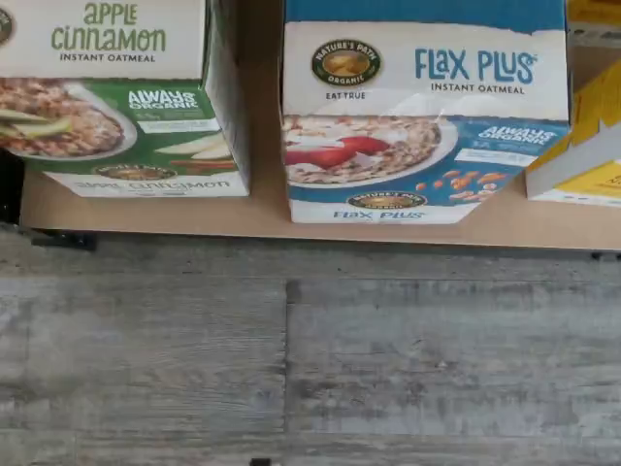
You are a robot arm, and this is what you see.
The estimated depth of the bottom shelf at 263,209 from the camera is 45 cm.
Of the surface at 392,352 and the surface at 18,85, nearest the camera position is the surface at 18,85.
Measured from the camera, the surface at 479,331 is 52 cm away.
The real-world distance between the surface at 479,331 and the bottom shelf at 263,209 is approximately 22 cm.
The depth of the surface at 314,343 is 51 cm.
Comparing the surface at 153,25 and the surface at 509,314, the more distant object is the surface at 509,314.
The surface at 135,30 is at a depth of 25 cm.
